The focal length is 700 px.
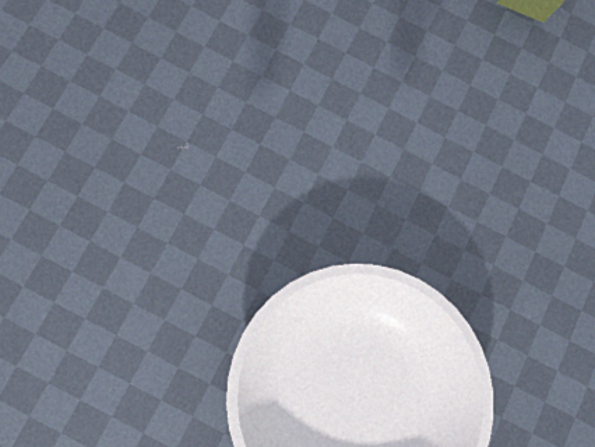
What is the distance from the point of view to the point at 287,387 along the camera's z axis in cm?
21.3

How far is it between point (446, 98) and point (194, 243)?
10.0cm

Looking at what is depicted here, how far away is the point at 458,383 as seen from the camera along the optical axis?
21.1 cm

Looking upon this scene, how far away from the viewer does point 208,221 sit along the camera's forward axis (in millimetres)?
224

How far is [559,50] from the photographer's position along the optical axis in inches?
9.87

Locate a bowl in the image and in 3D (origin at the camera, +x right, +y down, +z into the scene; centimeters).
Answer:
(359,402), at (1.9, 5.5, 21.4)

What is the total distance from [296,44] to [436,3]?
2.08 inches

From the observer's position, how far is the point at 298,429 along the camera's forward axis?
211mm

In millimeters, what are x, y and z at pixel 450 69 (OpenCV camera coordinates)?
(53, -54, 244)

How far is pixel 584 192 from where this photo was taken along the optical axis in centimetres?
24.1

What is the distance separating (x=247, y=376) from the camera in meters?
0.202

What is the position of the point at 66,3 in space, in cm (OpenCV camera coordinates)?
(-7.8, -7.4, 23.3)

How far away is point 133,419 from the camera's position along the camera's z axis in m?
0.210
